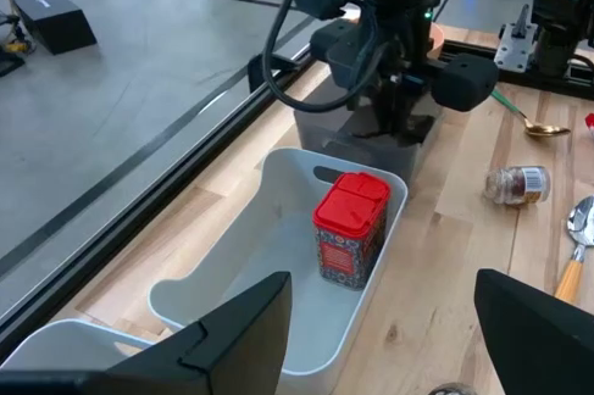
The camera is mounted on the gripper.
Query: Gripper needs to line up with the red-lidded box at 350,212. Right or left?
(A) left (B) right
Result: A
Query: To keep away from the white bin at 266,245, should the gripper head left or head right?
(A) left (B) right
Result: B
